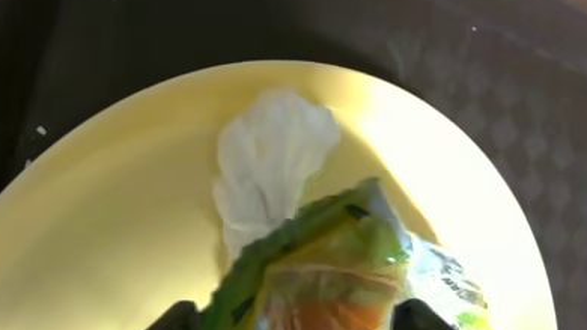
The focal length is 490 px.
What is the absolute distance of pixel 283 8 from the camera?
0.504 ft

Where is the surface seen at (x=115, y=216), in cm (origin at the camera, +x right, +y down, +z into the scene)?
(-4.5, 1.3, 12.5)

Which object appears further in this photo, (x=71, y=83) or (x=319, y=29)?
(x=319, y=29)

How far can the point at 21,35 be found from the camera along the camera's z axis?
0.390 feet

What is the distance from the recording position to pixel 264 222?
0.407 feet

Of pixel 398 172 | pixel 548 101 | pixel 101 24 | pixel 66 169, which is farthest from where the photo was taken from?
pixel 548 101

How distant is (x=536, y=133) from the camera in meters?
0.201

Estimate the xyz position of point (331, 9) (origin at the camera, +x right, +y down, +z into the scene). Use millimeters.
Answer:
(13, -52, 161)

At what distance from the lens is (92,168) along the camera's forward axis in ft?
0.376

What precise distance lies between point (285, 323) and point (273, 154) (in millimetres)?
45

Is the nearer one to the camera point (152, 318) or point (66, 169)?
point (66, 169)

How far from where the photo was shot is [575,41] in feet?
0.688

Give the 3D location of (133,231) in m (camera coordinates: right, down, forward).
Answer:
(-0.042, 0.017, 0.129)

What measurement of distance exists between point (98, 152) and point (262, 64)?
4.6 centimetres

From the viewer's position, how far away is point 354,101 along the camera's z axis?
0.140 meters

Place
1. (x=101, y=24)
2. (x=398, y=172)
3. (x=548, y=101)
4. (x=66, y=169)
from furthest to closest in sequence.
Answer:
(x=548, y=101) → (x=398, y=172) → (x=101, y=24) → (x=66, y=169)

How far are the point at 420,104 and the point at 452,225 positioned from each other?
0.044 m

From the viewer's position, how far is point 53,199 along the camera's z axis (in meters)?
0.110

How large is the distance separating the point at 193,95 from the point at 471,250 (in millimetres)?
106

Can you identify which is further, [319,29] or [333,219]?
[319,29]

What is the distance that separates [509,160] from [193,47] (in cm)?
13.0

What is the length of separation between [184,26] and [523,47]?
140mm

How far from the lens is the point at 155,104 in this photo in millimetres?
117
